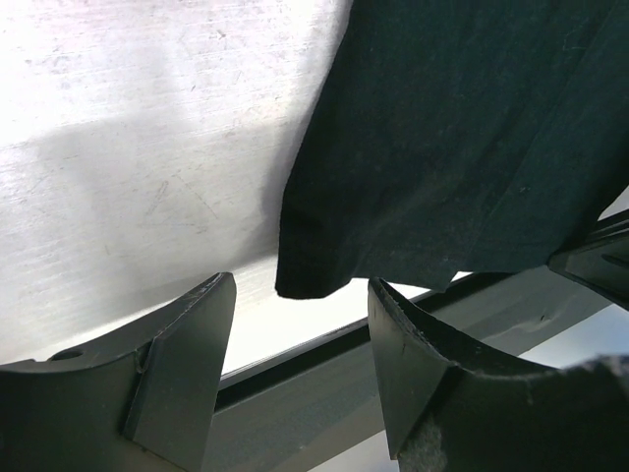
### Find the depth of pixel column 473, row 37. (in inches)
The depth is 5.3 inches.

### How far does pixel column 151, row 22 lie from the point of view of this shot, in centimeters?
The camera is 9.5 centimeters from pixel column 151, row 22.

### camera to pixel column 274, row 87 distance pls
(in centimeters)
Pixel column 274, row 87 sits about 11.8 centimeters away.

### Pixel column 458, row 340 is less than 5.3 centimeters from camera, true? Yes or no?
no

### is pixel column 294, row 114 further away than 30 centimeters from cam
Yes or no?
no

